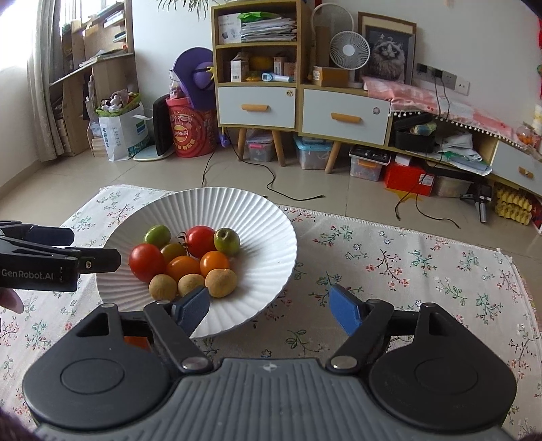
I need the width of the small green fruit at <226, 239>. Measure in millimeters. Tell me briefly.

Best guess: 26 mm.

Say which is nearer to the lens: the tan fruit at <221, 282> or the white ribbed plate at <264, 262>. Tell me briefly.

The tan fruit is nearer the lens.

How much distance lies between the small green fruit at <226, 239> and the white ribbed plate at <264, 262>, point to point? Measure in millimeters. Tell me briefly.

Roughly 42 mm.

